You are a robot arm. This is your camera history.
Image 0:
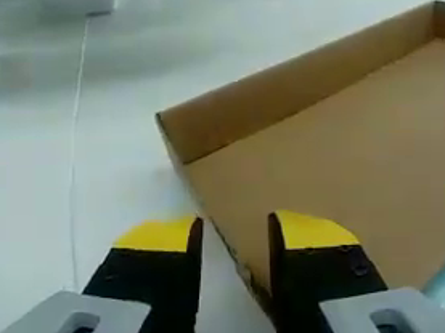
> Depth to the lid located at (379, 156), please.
18.6 centimetres.
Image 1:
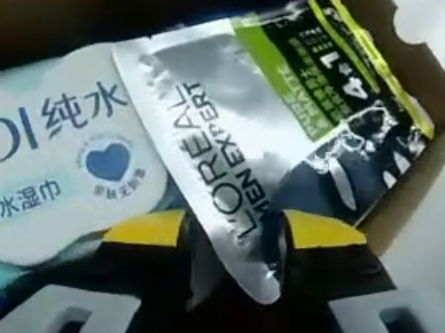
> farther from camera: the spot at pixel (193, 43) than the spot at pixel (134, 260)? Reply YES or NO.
YES.
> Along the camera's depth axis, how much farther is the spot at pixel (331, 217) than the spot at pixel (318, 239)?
4.2 centimetres.
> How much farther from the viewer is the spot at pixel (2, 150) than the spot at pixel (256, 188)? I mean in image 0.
5.5 centimetres.
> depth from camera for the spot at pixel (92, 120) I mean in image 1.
11.9 centimetres.
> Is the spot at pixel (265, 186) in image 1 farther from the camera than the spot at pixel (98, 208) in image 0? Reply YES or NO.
NO.
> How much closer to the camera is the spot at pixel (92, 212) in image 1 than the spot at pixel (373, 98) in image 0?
12.0 centimetres.
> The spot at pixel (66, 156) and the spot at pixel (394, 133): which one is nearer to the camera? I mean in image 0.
The spot at pixel (394, 133).
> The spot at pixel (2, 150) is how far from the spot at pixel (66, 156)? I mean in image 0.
6.4 centimetres.
